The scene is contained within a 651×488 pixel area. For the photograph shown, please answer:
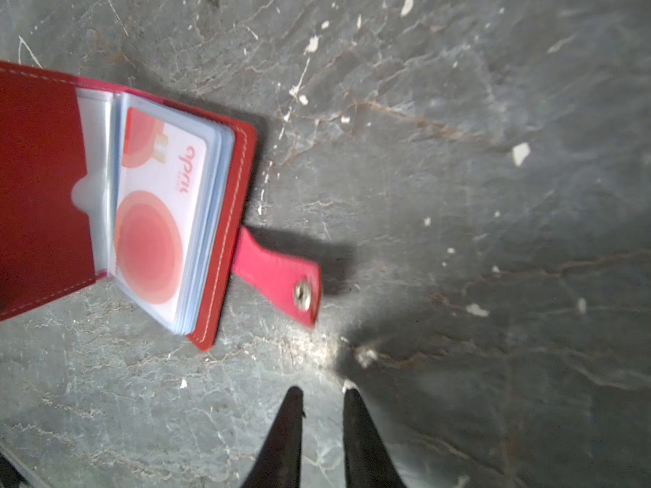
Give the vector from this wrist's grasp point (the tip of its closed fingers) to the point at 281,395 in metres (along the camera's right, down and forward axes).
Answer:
(-0.018, 0.013, 0.028)

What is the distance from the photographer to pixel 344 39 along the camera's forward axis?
105 millimetres

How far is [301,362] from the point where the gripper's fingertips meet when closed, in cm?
2.6

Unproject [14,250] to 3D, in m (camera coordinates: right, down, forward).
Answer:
(-0.135, 0.002, 0.118)

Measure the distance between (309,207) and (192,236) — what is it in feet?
0.170

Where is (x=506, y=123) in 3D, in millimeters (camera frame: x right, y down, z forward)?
(56, -35, 85)

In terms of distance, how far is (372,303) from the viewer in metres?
0.104

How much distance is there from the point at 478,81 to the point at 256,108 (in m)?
0.088

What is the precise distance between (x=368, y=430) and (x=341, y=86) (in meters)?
0.109

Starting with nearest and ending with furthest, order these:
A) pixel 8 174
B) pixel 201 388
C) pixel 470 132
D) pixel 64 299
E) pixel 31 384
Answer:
pixel 470 132 < pixel 8 174 < pixel 201 388 < pixel 64 299 < pixel 31 384

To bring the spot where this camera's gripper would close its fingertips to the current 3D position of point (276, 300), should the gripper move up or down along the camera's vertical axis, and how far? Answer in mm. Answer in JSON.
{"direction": "up", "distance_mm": 28}

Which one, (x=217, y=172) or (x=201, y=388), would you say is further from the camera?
(x=201, y=388)

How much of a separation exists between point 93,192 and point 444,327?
0.169 m

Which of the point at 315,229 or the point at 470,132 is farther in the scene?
the point at 315,229

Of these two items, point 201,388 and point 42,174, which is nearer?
point 42,174

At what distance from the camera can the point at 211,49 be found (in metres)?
0.133

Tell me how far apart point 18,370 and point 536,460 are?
0.370 meters

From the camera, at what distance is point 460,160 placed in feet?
0.297

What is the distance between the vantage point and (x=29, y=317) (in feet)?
0.735

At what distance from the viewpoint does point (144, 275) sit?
0.133 meters

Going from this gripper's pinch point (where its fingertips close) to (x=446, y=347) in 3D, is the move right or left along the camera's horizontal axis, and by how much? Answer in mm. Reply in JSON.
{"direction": "right", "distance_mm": 43}

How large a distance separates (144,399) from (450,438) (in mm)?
168

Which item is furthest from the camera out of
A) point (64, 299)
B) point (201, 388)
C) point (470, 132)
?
point (64, 299)

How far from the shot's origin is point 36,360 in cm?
22.1

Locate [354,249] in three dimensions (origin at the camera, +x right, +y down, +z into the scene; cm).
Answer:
(1.1, 0.2, 10.7)

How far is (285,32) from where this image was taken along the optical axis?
0.116 meters

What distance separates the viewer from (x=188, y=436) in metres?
0.149
